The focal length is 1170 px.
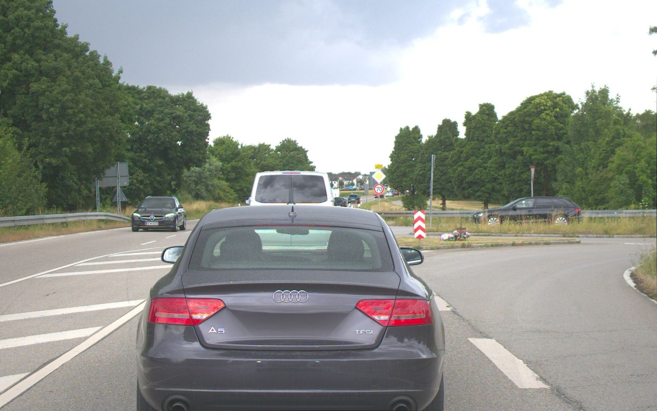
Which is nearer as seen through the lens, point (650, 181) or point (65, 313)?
point (65, 313)

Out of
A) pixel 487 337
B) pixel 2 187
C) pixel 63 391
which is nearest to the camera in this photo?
pixel 63 391

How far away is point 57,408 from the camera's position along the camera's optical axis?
319 inches

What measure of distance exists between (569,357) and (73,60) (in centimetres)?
4894

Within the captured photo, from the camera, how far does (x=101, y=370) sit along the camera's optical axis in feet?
32.7

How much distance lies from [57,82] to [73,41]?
3260 millimetres

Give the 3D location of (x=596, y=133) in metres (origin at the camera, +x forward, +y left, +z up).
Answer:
(77.02, -17.75, 4.45)

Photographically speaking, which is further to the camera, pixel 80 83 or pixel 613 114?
pixel 613 114

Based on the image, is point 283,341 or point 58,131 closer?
point 283,341

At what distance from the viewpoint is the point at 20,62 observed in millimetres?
56764

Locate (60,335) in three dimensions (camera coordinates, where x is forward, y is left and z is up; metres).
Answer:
(12.28, 2.78, -1.39)

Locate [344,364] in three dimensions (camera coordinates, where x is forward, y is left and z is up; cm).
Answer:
(608, -9, -84)

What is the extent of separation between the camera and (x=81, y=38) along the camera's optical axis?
58.8 m

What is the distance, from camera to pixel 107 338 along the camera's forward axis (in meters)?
12.0

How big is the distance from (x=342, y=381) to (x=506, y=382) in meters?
3.68

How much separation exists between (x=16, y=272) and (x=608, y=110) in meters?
61.1

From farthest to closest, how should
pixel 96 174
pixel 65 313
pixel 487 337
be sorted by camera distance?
pixel 96 174 → pixel 65 313 → pixel 487 337

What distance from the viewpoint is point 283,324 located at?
611 cm

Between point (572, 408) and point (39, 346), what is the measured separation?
18.3 ft

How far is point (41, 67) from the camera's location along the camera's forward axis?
56190 mm

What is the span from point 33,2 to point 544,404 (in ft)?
178

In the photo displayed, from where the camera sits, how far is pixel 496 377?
9.54 meters

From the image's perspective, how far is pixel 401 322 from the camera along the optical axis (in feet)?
20.2
